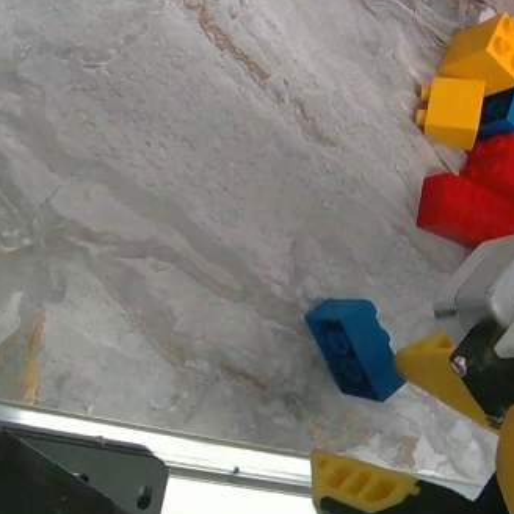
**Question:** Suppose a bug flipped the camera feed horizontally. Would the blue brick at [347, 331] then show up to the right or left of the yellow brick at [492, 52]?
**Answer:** Right.

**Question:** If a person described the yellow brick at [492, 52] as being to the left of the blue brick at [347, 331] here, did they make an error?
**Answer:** Yes.

